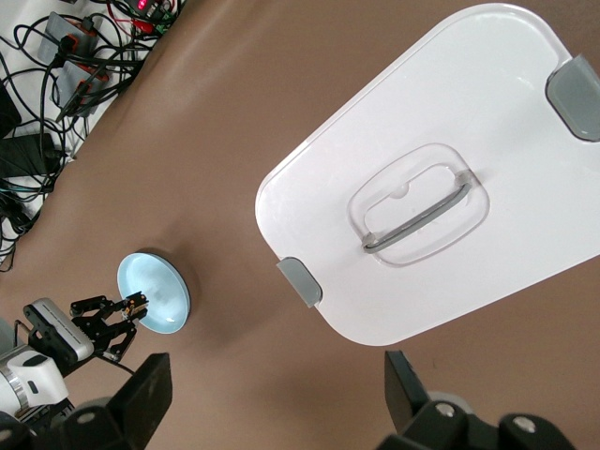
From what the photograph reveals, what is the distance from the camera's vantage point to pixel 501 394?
0.526 meters

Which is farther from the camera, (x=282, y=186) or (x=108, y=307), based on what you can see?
(x=108, y=307)

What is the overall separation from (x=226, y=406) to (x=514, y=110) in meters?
0.767

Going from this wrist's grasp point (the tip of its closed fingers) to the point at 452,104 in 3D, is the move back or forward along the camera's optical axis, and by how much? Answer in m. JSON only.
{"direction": "forward", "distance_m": 0.148}

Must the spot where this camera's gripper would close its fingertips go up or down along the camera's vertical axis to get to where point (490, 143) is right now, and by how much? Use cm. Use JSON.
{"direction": "up", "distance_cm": 13.1}

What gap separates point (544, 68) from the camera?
0.898 feet

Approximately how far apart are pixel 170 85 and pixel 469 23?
494 mm

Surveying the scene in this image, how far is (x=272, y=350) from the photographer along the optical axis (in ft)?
2.249

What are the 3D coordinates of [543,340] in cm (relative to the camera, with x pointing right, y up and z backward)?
(30.2, -14.3, -45.0)

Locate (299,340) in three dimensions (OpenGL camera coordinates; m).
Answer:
(-0.005, -0.202, -0.642)

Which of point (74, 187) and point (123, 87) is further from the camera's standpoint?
point (74, 187)

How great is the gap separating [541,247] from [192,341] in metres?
0.662

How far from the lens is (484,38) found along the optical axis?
11.03 inches

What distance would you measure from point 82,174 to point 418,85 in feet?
2.379

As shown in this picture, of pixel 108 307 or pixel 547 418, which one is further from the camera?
pixel 108 307

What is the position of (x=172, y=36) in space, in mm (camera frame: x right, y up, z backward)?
(-215, 314, -593)

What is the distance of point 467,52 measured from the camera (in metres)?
0.289

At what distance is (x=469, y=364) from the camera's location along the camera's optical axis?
0.500 m

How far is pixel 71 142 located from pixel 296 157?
0.595 metres

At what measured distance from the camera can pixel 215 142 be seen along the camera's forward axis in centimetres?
61.4

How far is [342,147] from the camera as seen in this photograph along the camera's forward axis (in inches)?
15.45

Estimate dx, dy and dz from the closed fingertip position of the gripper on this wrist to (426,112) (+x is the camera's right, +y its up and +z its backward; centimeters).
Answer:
(12.2, 16.2, -16.2)

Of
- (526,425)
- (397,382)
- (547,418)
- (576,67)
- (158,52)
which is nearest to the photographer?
(526,425)

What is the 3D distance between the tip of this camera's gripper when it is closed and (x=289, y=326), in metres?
0.490

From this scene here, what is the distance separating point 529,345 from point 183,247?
60.2cm

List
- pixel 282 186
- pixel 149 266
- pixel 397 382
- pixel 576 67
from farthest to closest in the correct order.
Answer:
pixel 149 266
pixel 282 186
pixel 576 67
pixel 397 382

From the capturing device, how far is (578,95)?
27.4cm
